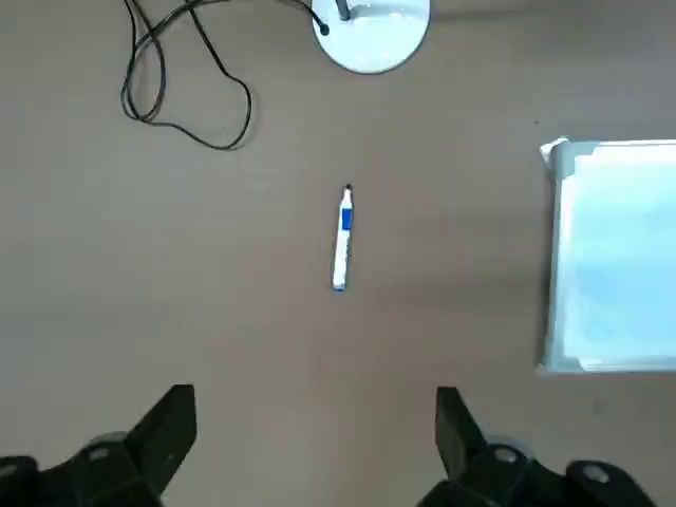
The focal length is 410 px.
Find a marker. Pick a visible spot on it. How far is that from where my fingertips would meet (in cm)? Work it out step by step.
Where the fingertips would meet: pixel (318, 392), depth ≈ 15.6 cm
Marker: pixel (345, 203), depth ≈ 51.7 cm
Forward = object depth − fingertip depth = 51.7 − 15.6 = 36.1 cm
Right of the fingertips ≈ 1.6 cm
Down from the fingertips ≈ -12.1 cm
Total distance = √(forward² + right² + down²) = √(36.1² + 1.6² + (-12.1)²) = 38.1 cm
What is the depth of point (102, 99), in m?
0.513
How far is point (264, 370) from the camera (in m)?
0.562
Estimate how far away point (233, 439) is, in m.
0.580
